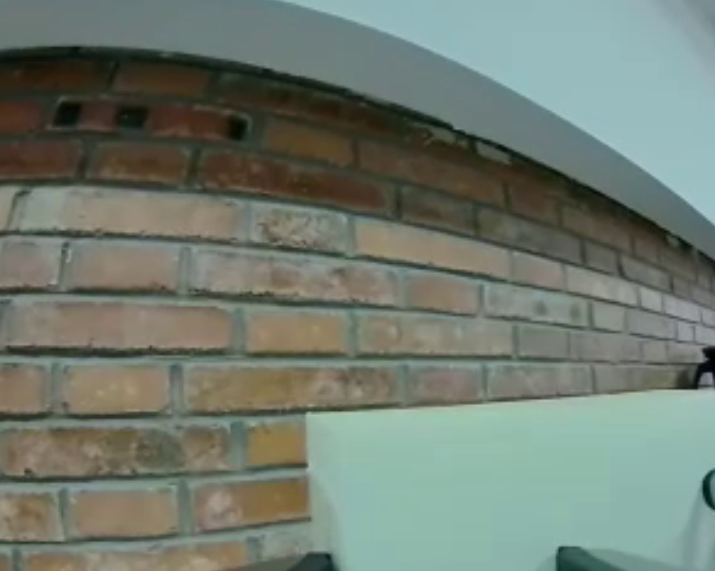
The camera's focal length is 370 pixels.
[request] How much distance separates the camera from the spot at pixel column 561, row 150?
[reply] 20.0 in
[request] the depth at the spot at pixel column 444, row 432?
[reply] 3.2 in
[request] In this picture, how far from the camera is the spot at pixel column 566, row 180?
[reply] 24.9 in
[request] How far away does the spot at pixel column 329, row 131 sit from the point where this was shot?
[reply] 19.1 in
